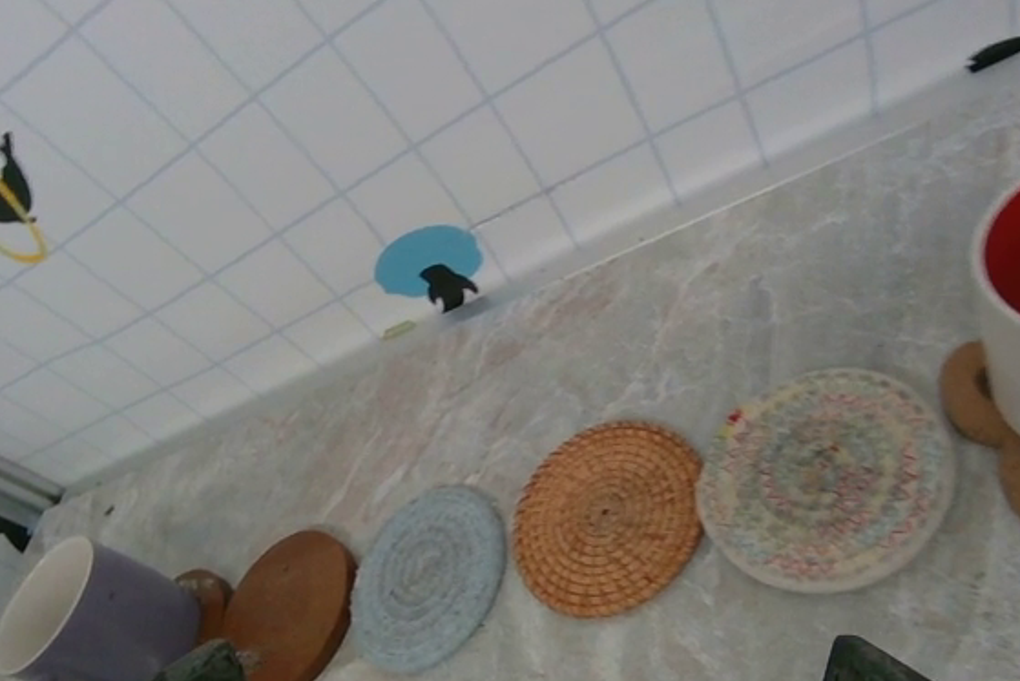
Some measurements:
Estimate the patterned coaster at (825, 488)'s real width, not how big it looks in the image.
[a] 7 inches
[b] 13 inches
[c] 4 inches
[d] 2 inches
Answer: [c]
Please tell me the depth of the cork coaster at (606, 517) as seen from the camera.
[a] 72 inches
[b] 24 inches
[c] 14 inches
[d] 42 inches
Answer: [c]
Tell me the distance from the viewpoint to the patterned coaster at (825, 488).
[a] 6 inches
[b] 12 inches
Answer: [b]
